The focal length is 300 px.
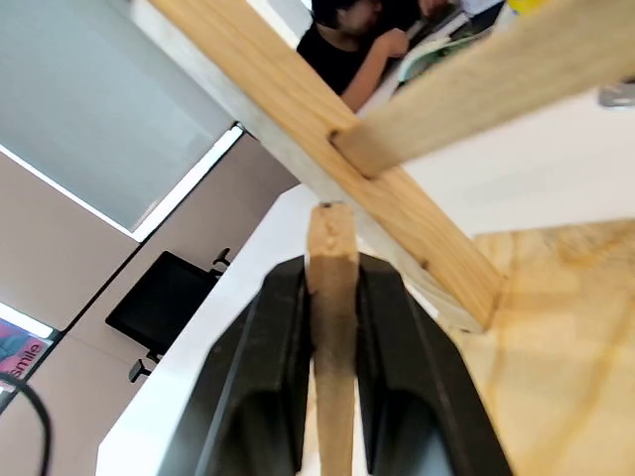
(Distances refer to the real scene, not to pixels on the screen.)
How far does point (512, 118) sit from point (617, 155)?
0.170 metres

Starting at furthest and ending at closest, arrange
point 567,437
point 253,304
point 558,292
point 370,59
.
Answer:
1. point 370,59
2. point 558,292
3. point 567,437
4. point 253,304

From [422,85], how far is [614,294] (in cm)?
11.8

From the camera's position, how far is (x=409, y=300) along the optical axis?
0.070 metres

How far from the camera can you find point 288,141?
4.85 inches

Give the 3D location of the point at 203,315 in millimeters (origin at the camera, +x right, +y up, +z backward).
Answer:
(-254, -139, -649)

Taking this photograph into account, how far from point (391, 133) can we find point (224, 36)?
7.4 cm

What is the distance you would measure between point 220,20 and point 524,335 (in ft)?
0.612

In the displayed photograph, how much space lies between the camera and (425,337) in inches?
2.48

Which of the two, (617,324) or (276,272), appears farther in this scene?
(617,324)

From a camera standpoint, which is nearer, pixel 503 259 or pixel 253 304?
pixel 253 304

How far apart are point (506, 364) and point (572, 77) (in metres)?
0.117

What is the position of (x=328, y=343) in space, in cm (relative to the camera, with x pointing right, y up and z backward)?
(0.2, -2.5, -8.0)

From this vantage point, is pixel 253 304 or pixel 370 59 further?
pixel 370 59

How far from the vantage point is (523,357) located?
13.5 centimetres

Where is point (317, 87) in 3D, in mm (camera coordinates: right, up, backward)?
(-2, 70, -129)

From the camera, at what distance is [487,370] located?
142 millimetres

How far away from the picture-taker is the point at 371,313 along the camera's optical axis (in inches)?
2.62

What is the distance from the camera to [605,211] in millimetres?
173

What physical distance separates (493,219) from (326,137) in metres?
0.168

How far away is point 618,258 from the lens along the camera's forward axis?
131 mm

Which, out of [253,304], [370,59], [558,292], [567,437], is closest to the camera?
[253,304]

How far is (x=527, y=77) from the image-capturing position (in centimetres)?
7.8
